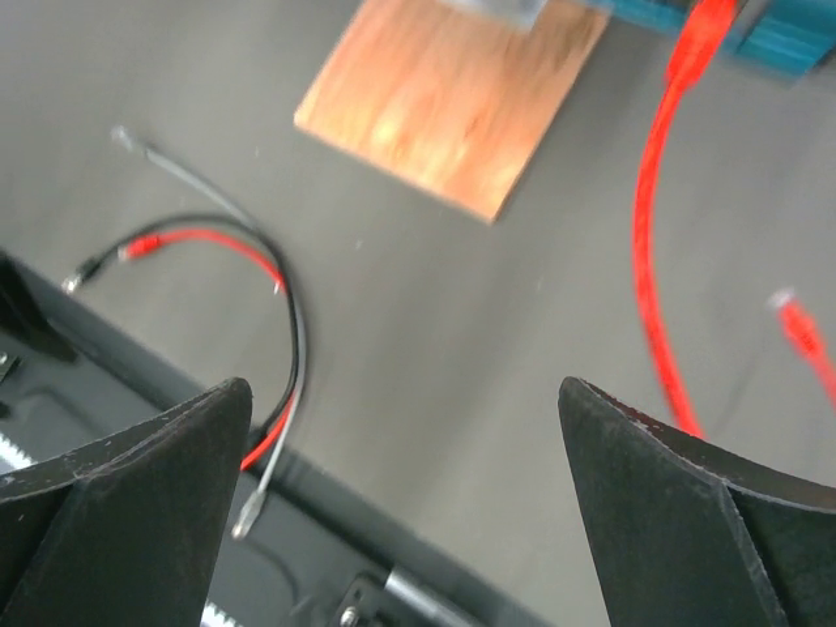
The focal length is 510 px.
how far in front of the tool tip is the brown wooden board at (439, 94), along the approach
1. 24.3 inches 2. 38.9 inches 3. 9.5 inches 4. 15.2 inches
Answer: 4
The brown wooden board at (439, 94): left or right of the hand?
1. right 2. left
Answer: 1
